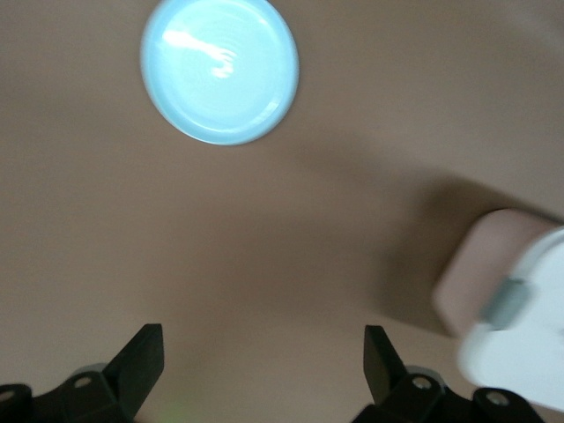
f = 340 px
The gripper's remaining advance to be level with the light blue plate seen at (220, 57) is 282 millimeters.
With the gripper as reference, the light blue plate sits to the left.
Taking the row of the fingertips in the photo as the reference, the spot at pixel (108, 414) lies below it.
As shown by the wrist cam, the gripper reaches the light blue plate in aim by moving up.
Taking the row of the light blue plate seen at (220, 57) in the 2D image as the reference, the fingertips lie below it.
